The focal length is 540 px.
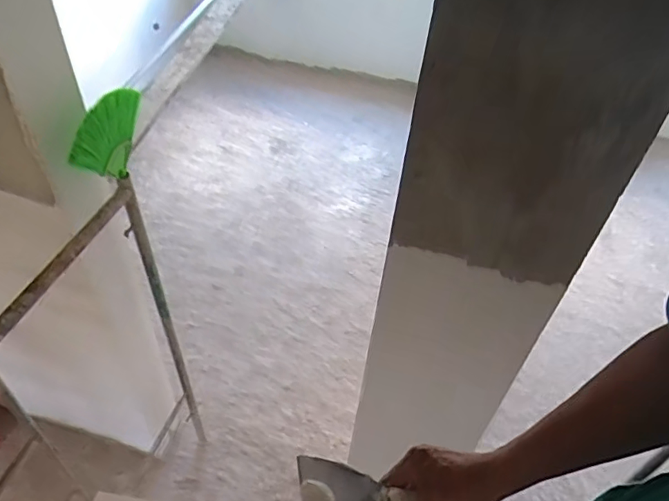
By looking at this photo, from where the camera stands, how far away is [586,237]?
3.574ft

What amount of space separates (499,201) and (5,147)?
127.3cm

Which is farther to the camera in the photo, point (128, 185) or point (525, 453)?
point (128, 185)

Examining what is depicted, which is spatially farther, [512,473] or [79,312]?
[79,312]

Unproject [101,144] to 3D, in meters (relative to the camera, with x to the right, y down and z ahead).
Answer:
(-0.641, -0.292, 1.483)

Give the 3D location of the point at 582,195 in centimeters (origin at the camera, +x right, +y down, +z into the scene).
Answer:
(46.8, -10.4, 101.6)

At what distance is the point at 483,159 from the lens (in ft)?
3.283

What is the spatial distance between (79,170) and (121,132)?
159 mm

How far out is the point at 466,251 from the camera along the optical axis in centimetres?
117.6

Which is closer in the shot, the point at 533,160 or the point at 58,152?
the point at 533,160

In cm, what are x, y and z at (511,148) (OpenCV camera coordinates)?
(31.7, -18.3, 96.6)

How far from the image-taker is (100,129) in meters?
1.457

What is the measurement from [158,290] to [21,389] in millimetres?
1012

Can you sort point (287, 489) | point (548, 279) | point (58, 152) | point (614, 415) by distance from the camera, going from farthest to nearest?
point (287, 489) > point (58, 152) > point (548, 279) > point (614, 415)

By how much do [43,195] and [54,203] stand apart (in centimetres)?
4.3

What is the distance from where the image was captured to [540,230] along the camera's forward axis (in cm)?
108.6

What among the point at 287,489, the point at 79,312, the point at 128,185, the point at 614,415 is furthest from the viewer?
the point at 287,489

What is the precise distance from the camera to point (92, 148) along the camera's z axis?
4.765ft

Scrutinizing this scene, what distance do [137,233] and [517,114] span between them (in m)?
1.322

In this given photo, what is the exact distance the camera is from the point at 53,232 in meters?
1.706

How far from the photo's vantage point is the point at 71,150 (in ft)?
4.638

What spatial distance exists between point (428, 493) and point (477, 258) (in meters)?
0.752

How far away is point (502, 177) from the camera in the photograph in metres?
1.027
